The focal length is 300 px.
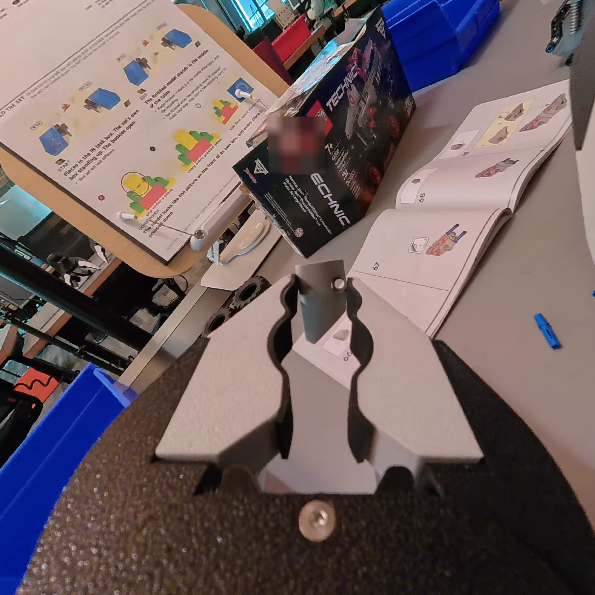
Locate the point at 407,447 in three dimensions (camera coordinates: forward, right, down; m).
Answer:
(0.061, 0.024, 0.032)

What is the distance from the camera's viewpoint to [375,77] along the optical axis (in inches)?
15.87

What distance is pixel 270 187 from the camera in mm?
351

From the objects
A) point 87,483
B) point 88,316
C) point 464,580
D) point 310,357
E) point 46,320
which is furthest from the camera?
point 46,320

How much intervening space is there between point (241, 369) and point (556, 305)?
0.204m

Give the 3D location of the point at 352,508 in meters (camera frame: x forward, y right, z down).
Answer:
(0.049, 0.010, 0.036)

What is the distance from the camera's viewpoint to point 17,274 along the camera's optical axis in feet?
2.057

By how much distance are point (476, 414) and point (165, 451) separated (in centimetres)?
7.0

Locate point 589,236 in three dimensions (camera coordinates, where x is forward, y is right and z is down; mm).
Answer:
(159, 164, -34)

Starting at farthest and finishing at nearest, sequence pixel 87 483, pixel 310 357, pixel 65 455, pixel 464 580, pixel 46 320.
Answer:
pixel 46 320
pixel 65 455
pixel 310 357
pixel 87 483
pixel 464 580

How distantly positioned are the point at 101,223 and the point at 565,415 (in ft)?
1.493

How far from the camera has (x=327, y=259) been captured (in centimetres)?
37.6

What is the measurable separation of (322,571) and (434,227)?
10.93 inches

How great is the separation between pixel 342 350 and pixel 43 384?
3.336 m

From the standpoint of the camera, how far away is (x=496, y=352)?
185mm

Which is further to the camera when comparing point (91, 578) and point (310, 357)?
point (310, 357)

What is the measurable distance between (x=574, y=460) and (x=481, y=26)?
624 mm

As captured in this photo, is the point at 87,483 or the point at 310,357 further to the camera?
the point at 310,357

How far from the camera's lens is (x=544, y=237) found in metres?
0.214

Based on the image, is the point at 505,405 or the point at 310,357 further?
the point at 310,357

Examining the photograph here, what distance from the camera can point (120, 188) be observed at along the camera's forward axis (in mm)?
385

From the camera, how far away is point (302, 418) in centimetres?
24.9

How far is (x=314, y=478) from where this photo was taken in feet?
0.688
